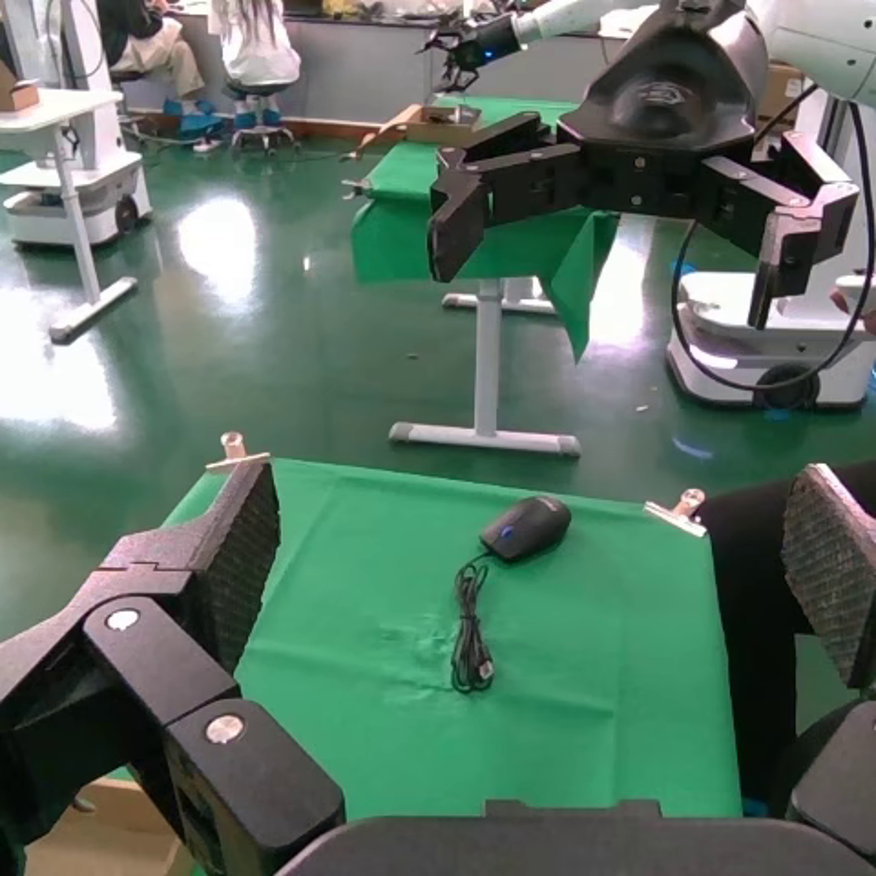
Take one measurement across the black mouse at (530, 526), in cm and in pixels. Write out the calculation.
Actual size ≈ 9.7 cm
Edge pixels: (487, 548), (567, 508)
Apparent size = √((567 - 487)² + (548 - 508)²) = 89 px
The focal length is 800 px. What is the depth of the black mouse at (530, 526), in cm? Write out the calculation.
Distance = focal length · actual size / apparent size = 800 · 9.7 / 89 = 87.2 cm
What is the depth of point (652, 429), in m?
2.300
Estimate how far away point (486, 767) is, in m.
0.616
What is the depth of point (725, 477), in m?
2.128
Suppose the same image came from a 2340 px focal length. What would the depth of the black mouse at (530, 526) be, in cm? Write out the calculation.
Distance = focal length · actual size / apparent size = 2340 · 9.7 / 89 = 255.0 cm
